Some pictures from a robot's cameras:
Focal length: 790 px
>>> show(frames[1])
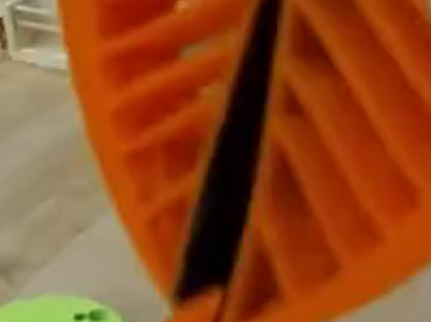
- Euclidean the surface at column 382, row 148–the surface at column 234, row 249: 4 centimetres
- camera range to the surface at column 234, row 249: 14 centimetres
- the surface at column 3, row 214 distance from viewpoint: 53 centimetres
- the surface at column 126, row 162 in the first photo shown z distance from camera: 14 centimetres
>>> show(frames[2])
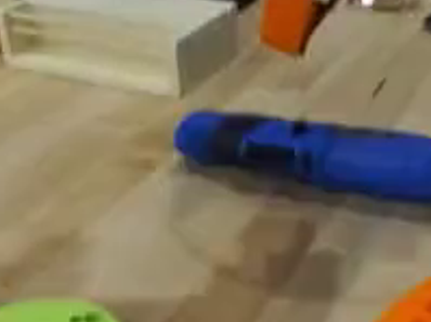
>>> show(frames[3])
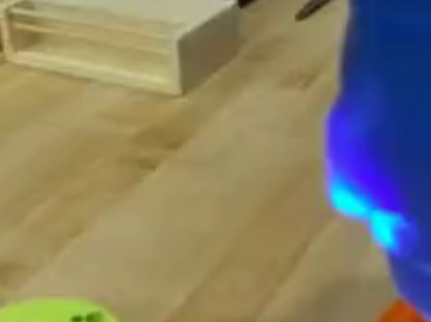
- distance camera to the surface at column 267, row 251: 48 centimetres
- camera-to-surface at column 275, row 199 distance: 53 centimetres
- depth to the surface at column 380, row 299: 43 centimetres
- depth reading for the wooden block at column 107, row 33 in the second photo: 72 centimetres
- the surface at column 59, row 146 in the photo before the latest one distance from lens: 62 centimetres
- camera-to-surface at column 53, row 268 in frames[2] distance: 48 centimetres
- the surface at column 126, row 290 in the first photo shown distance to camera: 45 centimetres
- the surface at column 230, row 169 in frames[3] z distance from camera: 57 centimetres
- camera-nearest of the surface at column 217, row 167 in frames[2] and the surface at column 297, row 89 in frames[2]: the surface at column 217, row 167 in frames[2]
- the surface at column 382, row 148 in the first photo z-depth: 12 centimetres
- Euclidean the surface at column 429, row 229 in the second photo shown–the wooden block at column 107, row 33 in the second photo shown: 36 centimetres
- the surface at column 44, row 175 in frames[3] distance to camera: 57 centimetres
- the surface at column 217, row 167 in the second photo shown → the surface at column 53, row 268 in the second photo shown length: 15 centimetres
